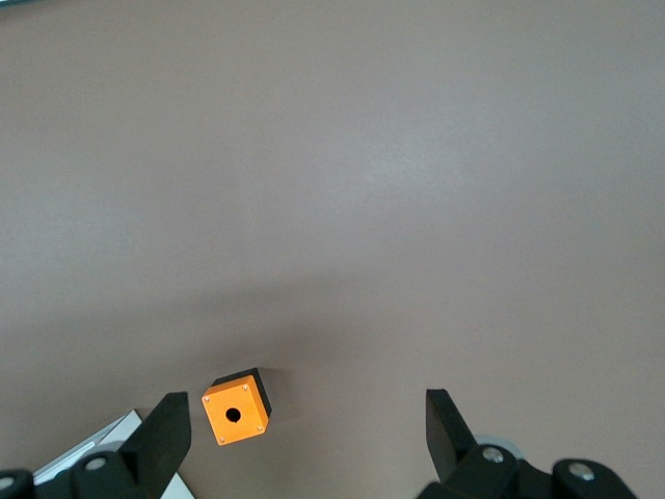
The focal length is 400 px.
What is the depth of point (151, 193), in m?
0.603
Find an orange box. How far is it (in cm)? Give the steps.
Location: (236, 404)
Endpoints: (208, 416), (267, 397)
Size in the image = sqrt((267 - 208)^2 + (416 - 397)^2) = 62 px
Physical size: about 8.8 cm
Depth = focal length * physical size / size in the image = 400 * 8.8 / 62 = 56.8 cm
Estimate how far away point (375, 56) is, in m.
0.575
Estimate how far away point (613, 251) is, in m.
0.595
